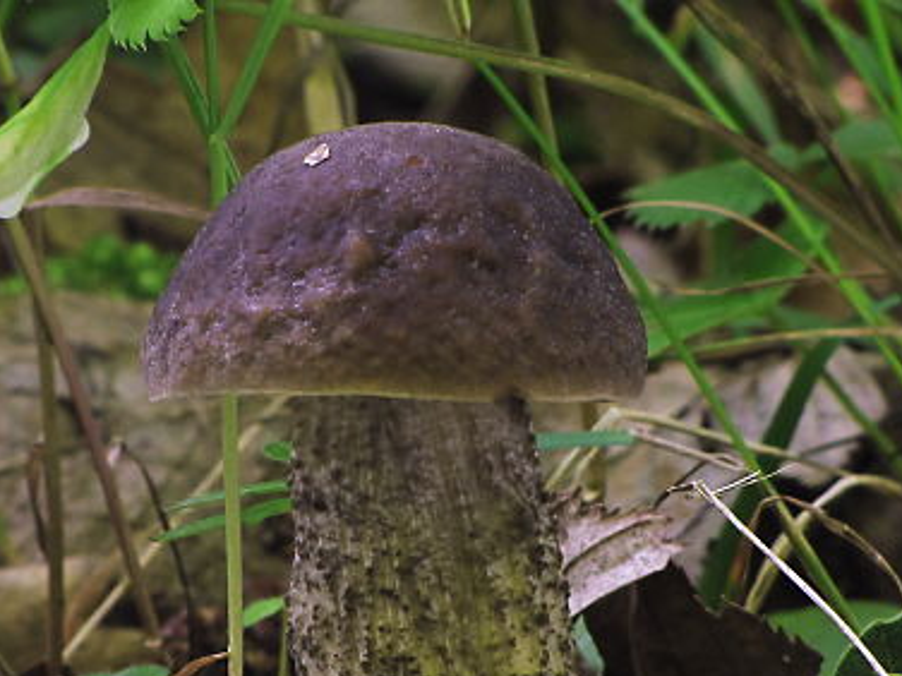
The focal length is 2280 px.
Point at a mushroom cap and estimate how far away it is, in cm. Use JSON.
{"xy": [399, 281], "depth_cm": 28.3}
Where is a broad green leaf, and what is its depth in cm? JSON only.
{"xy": [5, 154], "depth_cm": 27.5}
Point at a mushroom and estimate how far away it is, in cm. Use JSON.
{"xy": [425, 533], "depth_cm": 30.7}
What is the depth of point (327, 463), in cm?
30.9
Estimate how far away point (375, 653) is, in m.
0.309
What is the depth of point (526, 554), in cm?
31.1
